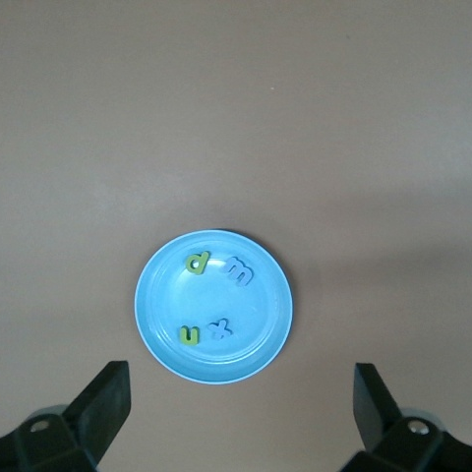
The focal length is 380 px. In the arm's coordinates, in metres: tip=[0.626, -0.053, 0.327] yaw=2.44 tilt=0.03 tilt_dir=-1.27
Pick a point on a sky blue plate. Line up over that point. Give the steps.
Sky blue plate: at (215, 304)
Going straight down, the gripper lands at: (265, 271)
Error right in the image ~ -0.065 m
Error up in the image ~ -0.043 m
Image right, in the arm's axes = (cos(yaw), sin(yaw)) = (cos(2.44), sin(2.44)) = (-0.764, 0.645)
Image up, in the arm's axes = (-sin(yaw), cos(yaw)) = (-0.645, -0.764)
Move = error right * image right + error up * image up = -0.065 * (-0.764, 0.645) + (-0.043) * (-0.645, -0.764) = (0.077, -0.009) m
Target = tip + move = (0.626, -0.053) + (0.077, -0.009) = (0.703, -0.062) m
Length of the move = sqrt(0.077**2 + (-0.009)**2) = 0.078 m
Lined up to begin with (within 0.02 m)? 0.078 >= 0.02, so no
